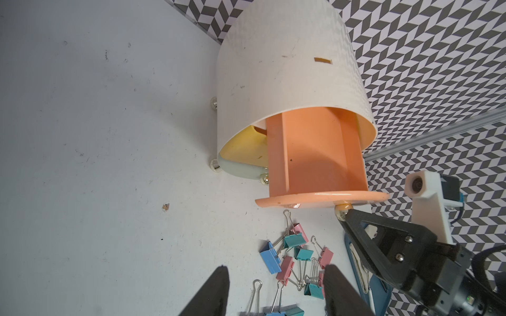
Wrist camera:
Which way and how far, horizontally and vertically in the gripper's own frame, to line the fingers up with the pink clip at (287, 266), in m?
right by 0.044 metres, then down by 0.266 metres
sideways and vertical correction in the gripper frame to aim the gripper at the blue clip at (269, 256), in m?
right by 0.005 metres, then down by 0.221 metres
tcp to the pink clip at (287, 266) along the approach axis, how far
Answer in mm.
194 millimetres
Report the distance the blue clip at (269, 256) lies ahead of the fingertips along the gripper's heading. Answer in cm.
18.2 centimetres
